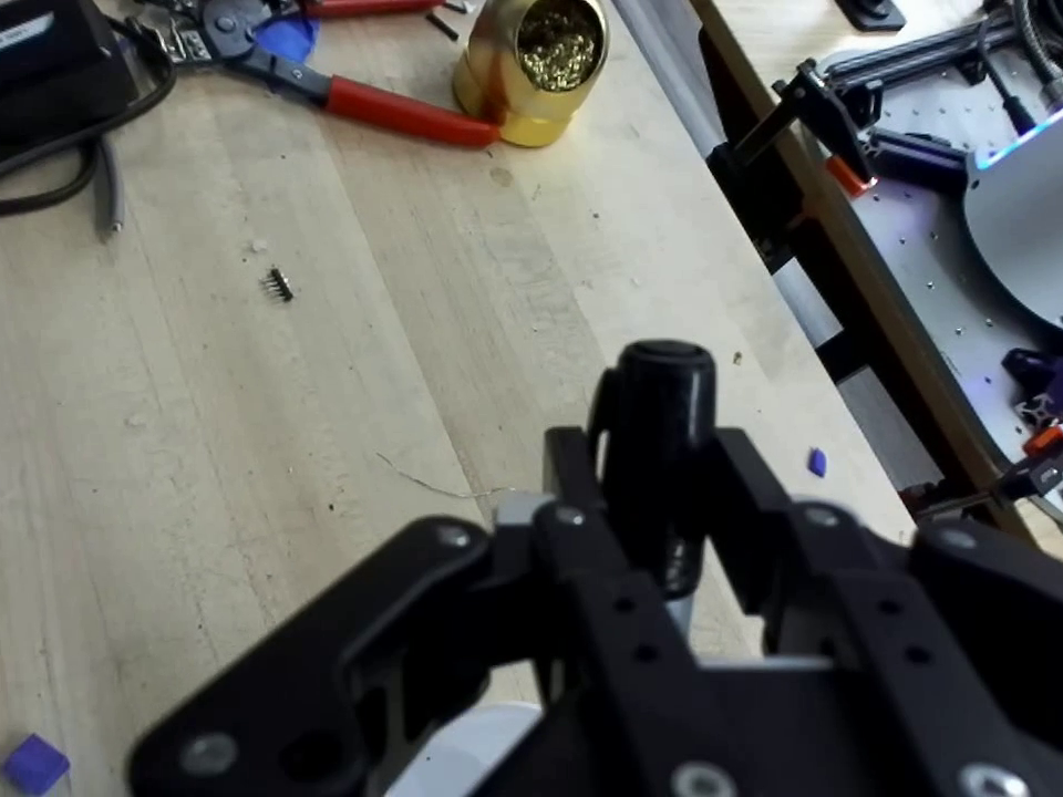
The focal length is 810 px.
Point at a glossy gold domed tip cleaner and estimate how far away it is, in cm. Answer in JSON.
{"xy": [538, 42], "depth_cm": 39.0}
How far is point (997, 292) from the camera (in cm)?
62.9
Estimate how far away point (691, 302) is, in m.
0.427
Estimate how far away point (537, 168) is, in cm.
42.6
